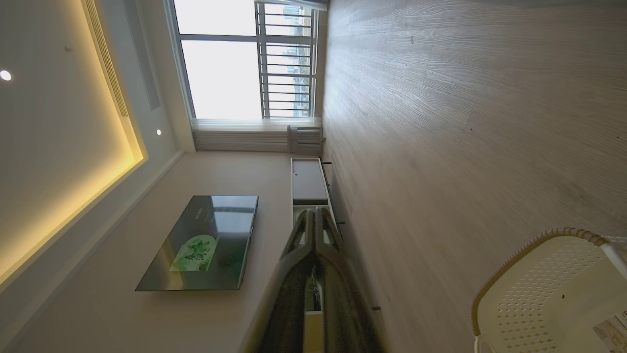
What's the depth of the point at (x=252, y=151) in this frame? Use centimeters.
386.0 centimeters, roughly.
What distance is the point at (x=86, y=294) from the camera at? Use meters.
Somewhere near 1.763 meters.
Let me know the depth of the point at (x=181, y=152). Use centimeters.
Roughly 402.0 centimeters from the viewpoint.
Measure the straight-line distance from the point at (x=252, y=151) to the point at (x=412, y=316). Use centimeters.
Best guess: 331.3 centimeters.
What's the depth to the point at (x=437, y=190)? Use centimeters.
Maybe 82.6 centimeters.
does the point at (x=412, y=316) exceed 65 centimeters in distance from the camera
yes
